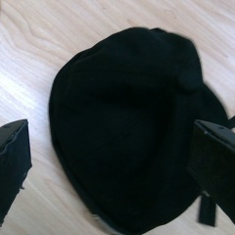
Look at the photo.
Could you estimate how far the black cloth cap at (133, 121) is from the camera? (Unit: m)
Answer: That's 0.16 m.
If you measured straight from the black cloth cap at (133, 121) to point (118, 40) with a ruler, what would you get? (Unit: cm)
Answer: roughly 7 cm
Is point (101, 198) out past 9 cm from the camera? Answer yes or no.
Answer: yes
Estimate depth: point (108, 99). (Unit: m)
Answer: About 0.16 m.
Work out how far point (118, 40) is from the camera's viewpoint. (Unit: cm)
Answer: It's roughly 18 cm from the lens.
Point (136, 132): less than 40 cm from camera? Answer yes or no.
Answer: yes
